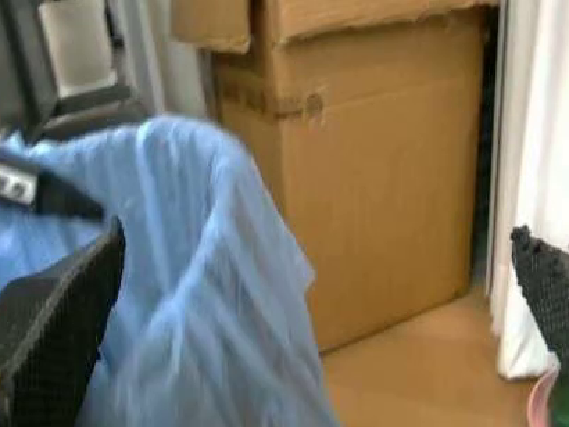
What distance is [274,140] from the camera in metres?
0.682

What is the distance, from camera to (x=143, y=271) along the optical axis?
27.5 centimetres

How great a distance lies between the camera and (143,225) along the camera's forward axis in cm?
26.5

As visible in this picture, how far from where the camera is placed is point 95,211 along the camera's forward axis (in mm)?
262

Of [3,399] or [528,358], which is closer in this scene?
[3,399]

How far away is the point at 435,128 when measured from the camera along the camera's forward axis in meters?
0.729

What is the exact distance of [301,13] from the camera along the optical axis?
1.962 ft

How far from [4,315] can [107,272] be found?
27 millimetres

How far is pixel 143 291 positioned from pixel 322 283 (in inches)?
18.79

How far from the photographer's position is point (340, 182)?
699mm

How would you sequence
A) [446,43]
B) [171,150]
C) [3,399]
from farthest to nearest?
1. [446,43]
2. [171,150]
3. [3,399]

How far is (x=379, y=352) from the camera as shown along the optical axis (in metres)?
0.756

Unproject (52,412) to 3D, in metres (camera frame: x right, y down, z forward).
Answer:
(-0.043, 0.027, 0.080)

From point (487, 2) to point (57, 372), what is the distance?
2.355ft

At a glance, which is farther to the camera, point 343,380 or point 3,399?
point 343,380

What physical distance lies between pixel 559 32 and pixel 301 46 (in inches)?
12.30

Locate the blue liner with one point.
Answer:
(204,358)

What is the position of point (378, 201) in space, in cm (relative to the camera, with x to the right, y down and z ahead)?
(14.9, -1.3, 72.6)
